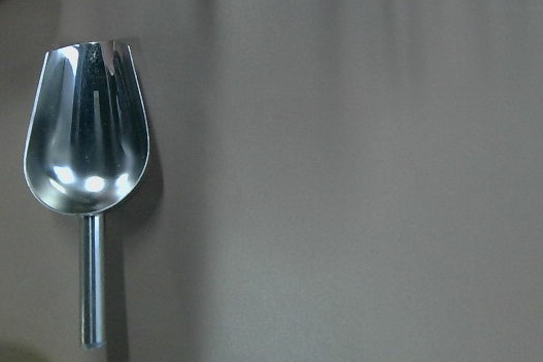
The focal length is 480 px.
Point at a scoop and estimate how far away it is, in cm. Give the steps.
Pixel: (88, 134)
Endpoints: (26, 178), (123, 199)
Size in pixels = sqrt((123 - 26)**2 + (199 - 178)**2) = 99 px
Actual size ~ 7.5 cm
Depth = focal length * actual size / size in pixels = 480 * 7.5 / 99 = 36.4 cm
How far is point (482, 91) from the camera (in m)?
0.405
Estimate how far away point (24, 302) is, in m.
0.397
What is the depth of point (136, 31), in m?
0.412
